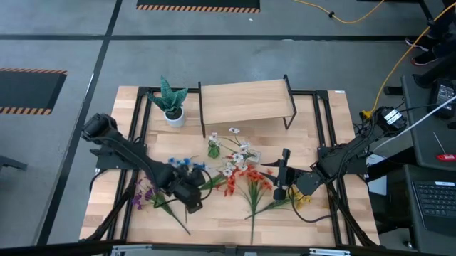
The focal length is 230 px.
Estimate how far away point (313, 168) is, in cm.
74.8
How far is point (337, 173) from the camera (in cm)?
73.4
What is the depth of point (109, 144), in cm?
63.8
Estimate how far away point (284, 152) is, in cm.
81.3
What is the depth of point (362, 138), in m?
0.699
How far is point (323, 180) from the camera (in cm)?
73.2
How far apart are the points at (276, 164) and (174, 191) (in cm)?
36.6
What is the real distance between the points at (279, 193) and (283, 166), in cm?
9.8
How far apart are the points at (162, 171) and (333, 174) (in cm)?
54.2
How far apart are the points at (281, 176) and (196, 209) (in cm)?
31.2
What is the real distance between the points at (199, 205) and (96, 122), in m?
0.426
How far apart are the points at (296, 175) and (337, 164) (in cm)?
13.7
